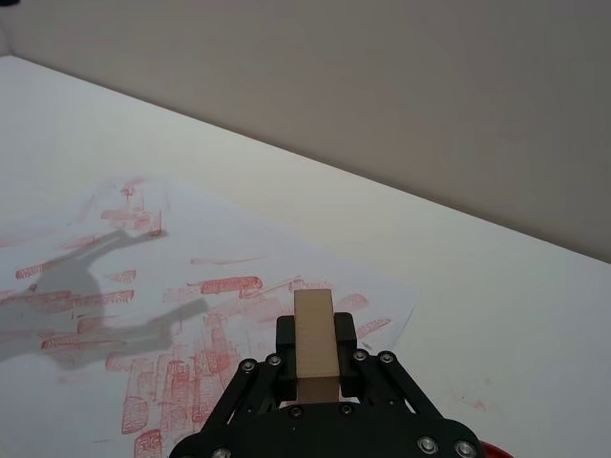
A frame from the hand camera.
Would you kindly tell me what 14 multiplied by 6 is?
14 multiplied by 6 is 84.
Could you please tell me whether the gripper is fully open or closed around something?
The gripper is closed around a block.
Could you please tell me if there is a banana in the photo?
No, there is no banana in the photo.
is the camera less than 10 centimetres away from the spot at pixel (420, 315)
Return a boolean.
False
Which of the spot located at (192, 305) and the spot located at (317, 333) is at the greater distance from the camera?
The spot located at (192, 305)
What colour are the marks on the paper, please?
The marks on the paper are red.
